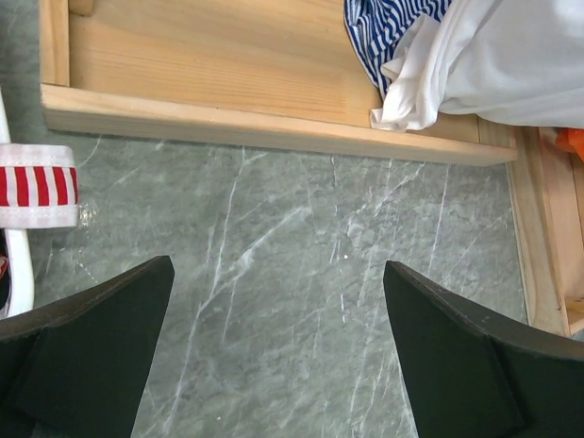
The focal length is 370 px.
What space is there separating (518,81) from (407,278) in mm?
317

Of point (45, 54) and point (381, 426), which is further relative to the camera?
point (381, 426)

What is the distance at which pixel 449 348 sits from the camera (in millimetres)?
88

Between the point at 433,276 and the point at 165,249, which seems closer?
the point at 165,249

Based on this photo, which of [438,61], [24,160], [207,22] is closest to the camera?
[24,160]

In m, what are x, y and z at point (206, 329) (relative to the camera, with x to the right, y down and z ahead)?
(-0.078, 0.101, 0.336)

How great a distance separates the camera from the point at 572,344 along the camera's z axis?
69mm

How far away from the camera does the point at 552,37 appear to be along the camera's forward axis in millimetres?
299

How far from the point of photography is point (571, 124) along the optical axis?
1.072ft

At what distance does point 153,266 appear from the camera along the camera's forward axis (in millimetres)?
129

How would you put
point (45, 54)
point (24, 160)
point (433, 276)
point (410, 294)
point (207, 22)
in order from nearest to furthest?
point (410, 294)
point (24, 160)
point (45, 54)
point (207, 22)
point (433, 276)

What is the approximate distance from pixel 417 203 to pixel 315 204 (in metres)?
0.162

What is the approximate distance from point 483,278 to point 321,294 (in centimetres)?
29.2

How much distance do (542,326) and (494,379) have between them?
0.641 m

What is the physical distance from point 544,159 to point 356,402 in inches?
21.73

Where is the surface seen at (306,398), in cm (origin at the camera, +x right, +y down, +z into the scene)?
(1.5, 18.7, 38.0)

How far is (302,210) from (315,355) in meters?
0.155

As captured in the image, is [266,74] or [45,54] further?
[266,74]

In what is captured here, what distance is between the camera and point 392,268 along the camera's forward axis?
13.4cm

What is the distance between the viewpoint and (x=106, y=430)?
9.7 cm

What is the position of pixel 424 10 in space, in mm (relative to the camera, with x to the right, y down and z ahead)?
(152, -240, 425)

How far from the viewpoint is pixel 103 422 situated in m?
0.096

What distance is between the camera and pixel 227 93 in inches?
14.25
